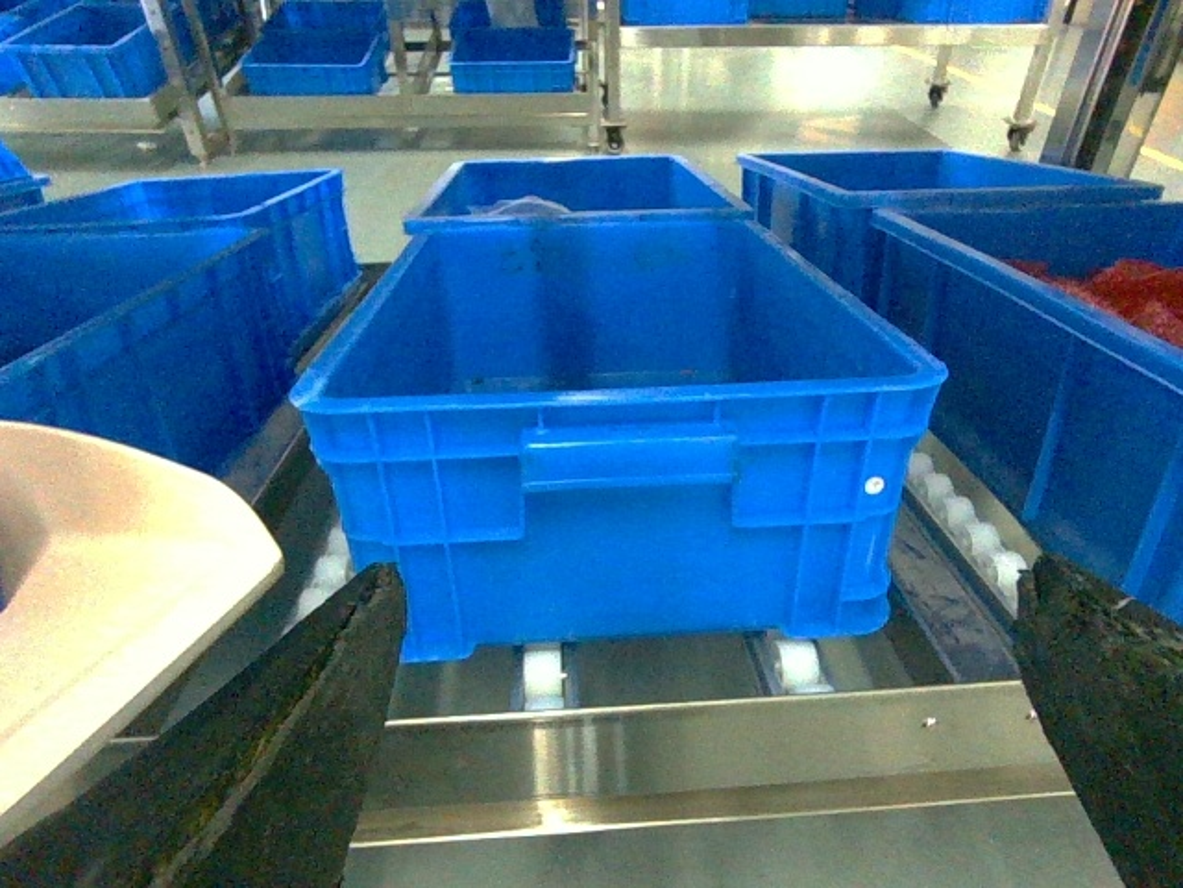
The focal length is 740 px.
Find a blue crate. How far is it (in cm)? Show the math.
Pixel: (601, 430)
Endpoints: (314, 452), (929, 414)
Span in the image = √((929 - 314)² + (452 - 414)²) = 616 px
Real span ≈ 30.8 cm
Depth = focal length × real span / span in the image = 740 × 30.8 / 616 = 37.0 cm
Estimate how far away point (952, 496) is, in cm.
61.3
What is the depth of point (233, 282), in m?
0.678
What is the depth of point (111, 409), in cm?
49.2
